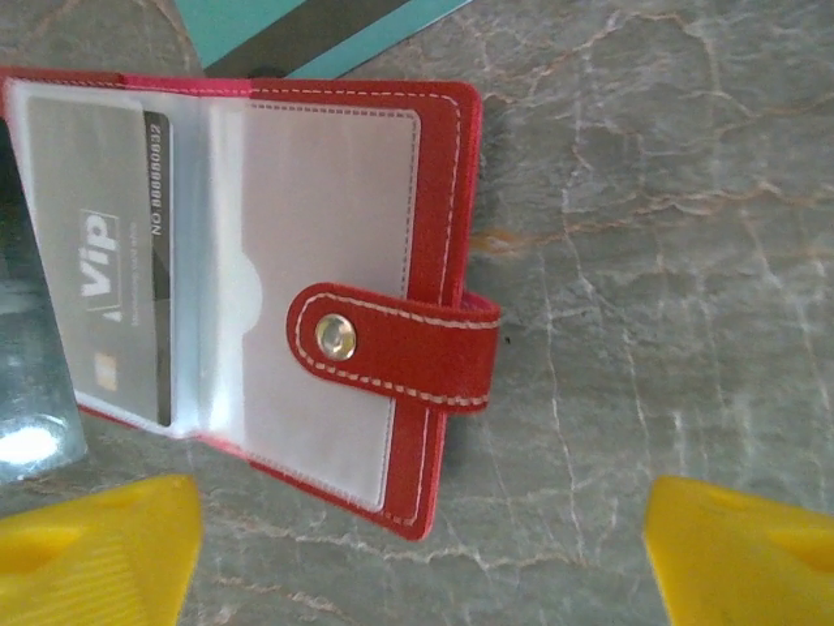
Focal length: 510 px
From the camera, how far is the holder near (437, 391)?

Close to 10 cm.

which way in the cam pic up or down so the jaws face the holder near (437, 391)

Looks like up.

